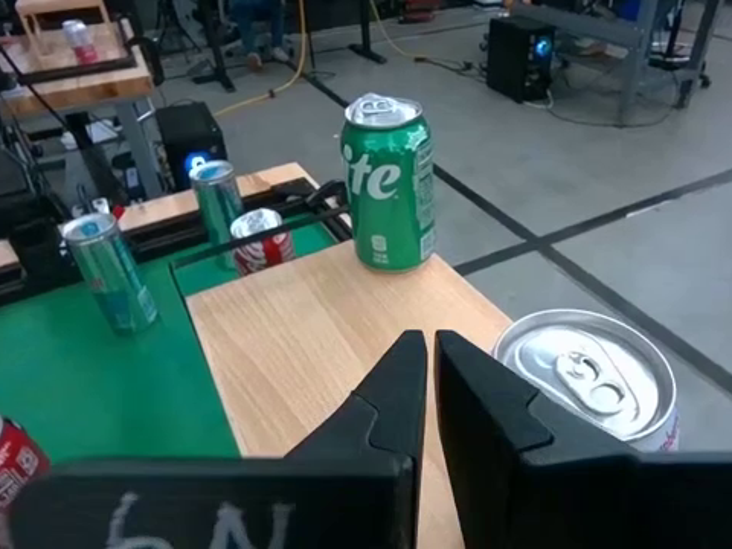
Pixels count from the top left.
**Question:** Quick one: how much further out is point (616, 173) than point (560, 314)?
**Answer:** 235 centimetres

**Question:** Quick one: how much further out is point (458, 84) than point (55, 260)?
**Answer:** 316 centimetres

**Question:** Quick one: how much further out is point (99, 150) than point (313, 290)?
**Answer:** 237 centimetres

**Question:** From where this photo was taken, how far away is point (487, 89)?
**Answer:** 372 centimetres

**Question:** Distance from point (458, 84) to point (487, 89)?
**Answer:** 24 centimetres

